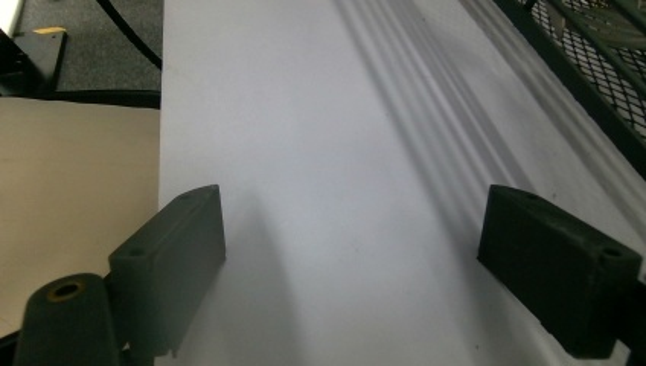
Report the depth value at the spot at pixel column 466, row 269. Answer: Approximately 0.088 meters.
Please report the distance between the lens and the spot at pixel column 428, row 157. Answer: Approximately 0.118 meters.
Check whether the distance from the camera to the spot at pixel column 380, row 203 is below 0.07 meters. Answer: No.
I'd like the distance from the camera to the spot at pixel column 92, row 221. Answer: Approximately 0.190 meters.
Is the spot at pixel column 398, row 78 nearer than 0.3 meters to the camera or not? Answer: Yes.
